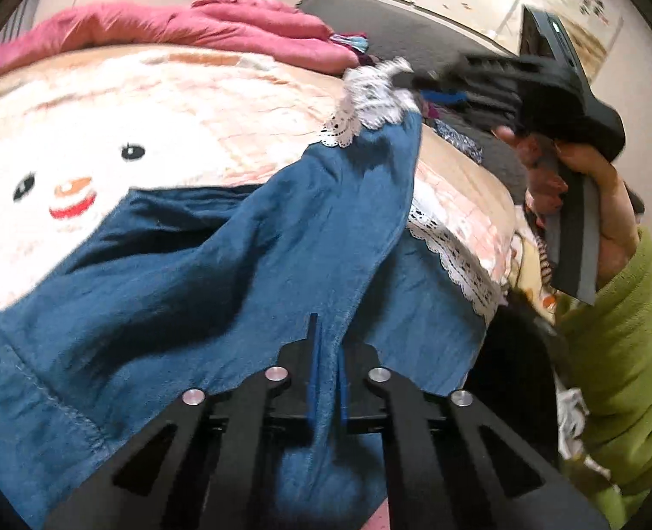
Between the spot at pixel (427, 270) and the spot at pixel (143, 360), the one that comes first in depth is the spot at pixel (143, 360).
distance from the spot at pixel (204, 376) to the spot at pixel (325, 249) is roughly 10.1 centimetres
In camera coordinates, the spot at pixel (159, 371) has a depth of 9.5 centimetres.
